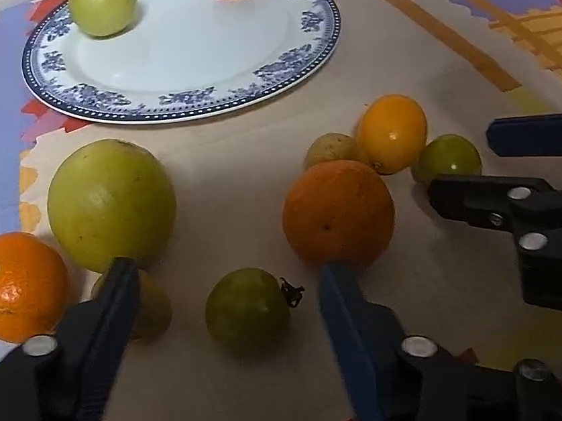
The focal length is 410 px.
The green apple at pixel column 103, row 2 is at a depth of 251 millimetres.
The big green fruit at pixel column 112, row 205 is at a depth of 132 millimetres.
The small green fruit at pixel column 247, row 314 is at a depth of 121 millimetres.
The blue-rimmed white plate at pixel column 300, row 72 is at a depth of 215 millimetres.
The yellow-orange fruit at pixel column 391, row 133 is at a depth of 165 millimetres.
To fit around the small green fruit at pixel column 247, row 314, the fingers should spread 29 millimetres.
